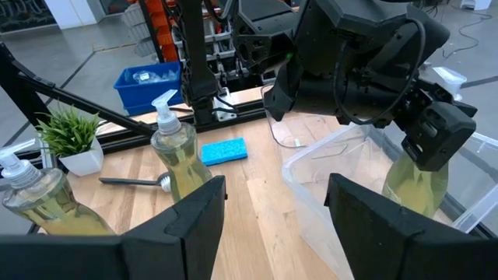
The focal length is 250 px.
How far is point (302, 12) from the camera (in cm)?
20.8
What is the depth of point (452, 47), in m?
2.87
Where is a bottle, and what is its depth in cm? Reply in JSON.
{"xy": [39, 198], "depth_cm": 28.5}
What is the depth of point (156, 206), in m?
0.50
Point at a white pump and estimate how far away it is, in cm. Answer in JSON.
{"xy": [168, 123], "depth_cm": 32.3}
